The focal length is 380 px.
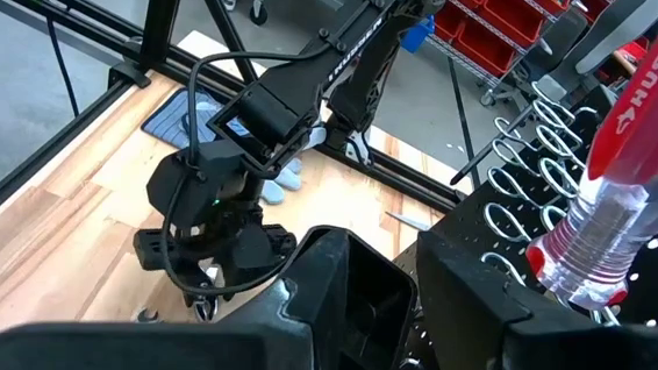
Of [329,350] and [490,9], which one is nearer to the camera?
[329,350]

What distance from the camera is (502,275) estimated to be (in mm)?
75

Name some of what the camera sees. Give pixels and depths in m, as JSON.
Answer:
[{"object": "red-handled screwdriver", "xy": [639, 144], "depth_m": 0.089}]

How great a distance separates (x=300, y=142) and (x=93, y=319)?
29.4cm

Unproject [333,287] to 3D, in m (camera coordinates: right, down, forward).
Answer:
(0.001, 0.021, 0.077)

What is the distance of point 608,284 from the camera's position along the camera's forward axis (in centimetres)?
11.2

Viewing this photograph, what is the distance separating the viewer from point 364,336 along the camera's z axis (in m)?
0.35

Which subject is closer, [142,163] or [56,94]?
[142,163]

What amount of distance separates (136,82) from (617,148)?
2.319ft

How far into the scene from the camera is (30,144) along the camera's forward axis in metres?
1.31

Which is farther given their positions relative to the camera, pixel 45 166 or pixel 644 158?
pixel 45 166

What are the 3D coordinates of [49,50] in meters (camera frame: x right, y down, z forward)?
(-1.157, -0.557, 1.586)

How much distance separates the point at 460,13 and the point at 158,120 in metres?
3.17

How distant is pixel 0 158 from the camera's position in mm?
1238

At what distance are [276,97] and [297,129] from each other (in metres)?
0.04

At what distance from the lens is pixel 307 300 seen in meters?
0.07

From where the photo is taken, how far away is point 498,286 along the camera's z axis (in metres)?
0.07

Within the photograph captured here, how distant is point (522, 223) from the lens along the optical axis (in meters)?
0.24
